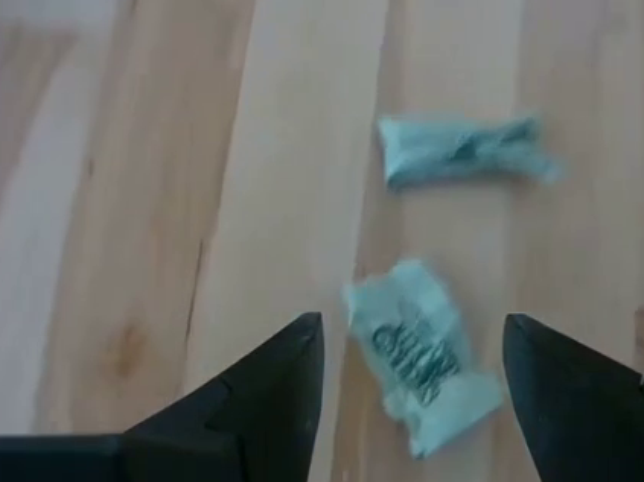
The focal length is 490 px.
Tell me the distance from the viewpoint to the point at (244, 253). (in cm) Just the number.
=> 15.1
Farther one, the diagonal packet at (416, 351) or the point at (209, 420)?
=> diagonal packet at (416, 351)
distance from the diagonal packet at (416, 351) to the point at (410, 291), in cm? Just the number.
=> 1.7
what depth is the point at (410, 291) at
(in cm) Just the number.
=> 14.1
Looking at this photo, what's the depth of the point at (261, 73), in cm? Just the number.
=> 16.1
